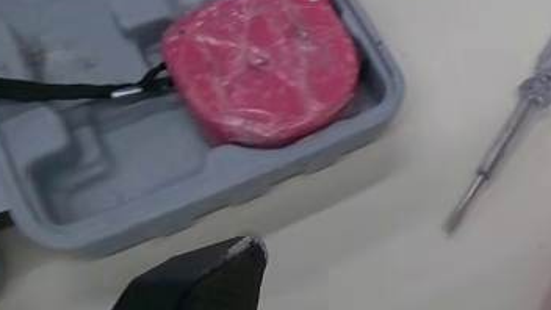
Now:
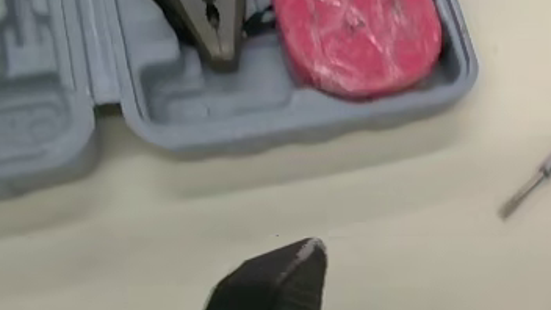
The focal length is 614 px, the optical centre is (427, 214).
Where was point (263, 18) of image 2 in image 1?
[157, 79]
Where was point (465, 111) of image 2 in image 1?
[401, 129]
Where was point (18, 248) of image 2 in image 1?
out of view
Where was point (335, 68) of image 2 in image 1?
[247, 115]
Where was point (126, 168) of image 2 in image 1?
[38, 279]
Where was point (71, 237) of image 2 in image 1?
out of view
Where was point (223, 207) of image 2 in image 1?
hidden
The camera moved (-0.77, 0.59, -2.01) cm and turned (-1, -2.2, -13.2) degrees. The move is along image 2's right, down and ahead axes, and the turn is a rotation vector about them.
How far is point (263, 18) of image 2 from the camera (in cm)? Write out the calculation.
In image 1: (157, 79)
Lens distortion: small
Without the rotation = (157, 79) rotated by (1, 2.2, 13.2) degrees = (222, 15)
Disparity in x = 222 - 263 = -41 px
Pixels from centre = 222 - 427 = -205 px
Depth = (focal length · move right - pixels from centre · move ahead) / disparity = (614 · (-0.77) - (-205) · (-2.01)) / (-41) = (-472.78 - 412.05) / (-41) = -884.83 / (-41) = 21.6 cm
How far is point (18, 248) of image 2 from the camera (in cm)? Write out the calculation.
In image 1: out of view, so can't triangulate
Estimated depth ≈ 18.9 cm
